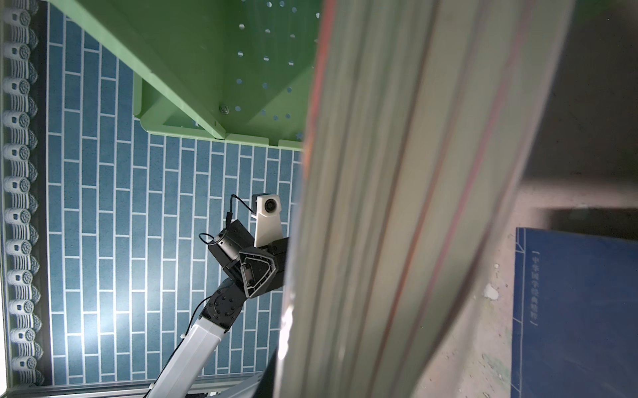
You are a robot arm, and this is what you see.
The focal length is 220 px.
pixel (561, 137) observed depth (millimeters): 164
camera range to pixel (286, 75) (millimeters): 283
camera proximity pixel (519, 273) vs pixel (566, 321): pixel (566, 321)
